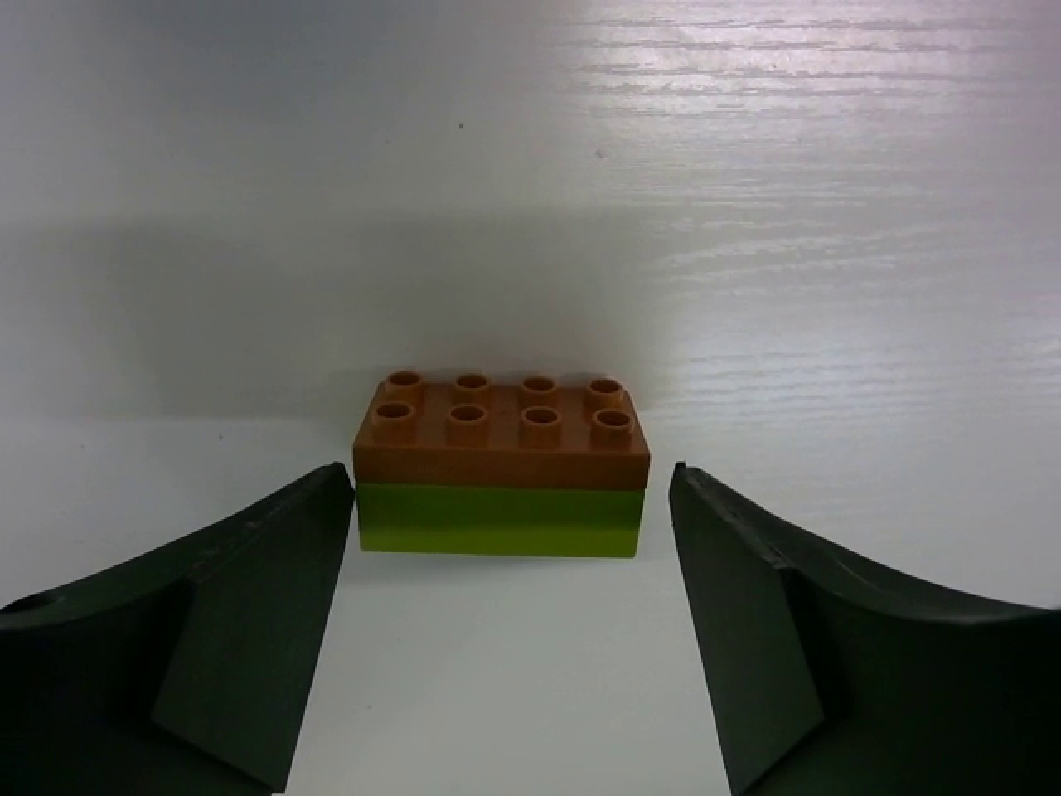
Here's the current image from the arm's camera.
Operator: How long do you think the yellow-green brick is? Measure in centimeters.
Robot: Roughly 6.3 cm
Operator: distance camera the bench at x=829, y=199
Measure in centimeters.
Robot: Roughly 14.8 cm
